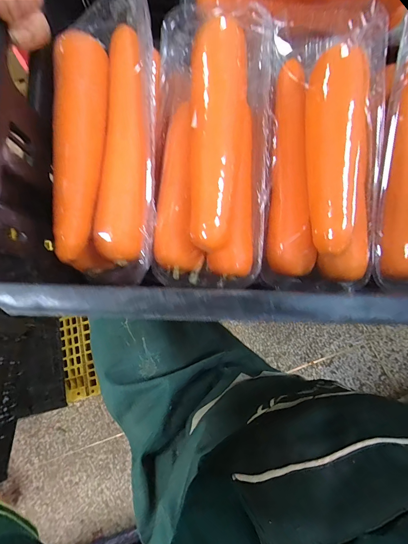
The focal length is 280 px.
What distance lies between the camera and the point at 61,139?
202 mm

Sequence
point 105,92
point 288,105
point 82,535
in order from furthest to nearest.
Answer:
point 82,535 > point 288,105 > point 105,92

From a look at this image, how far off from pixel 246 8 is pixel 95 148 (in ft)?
0.57

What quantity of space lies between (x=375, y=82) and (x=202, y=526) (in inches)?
13.80

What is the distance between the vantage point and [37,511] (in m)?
1.17

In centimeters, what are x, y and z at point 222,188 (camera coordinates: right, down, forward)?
(1.3, -6.2, 20.3)

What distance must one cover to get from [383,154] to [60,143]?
251 mm

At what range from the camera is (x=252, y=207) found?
0.776 ft

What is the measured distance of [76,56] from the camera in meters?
0.20

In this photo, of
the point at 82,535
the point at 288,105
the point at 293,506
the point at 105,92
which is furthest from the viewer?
the point at 82,535

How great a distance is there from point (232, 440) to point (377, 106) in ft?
1.04

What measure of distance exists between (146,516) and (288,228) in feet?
1.42

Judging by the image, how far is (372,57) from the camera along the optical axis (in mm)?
228

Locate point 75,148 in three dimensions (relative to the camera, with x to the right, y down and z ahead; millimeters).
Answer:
(-96, -92, 205)

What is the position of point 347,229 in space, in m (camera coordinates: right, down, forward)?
(0.107, -0.032, 0.207)

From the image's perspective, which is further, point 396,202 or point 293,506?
point 396,202

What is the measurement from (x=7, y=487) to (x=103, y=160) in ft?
5.15

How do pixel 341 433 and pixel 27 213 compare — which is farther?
pixel 341 433

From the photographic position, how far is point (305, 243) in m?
0.22

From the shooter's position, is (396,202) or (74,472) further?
(74,472)

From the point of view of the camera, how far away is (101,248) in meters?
0.21

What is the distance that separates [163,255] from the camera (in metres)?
0.23

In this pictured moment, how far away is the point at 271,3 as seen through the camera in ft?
0.83
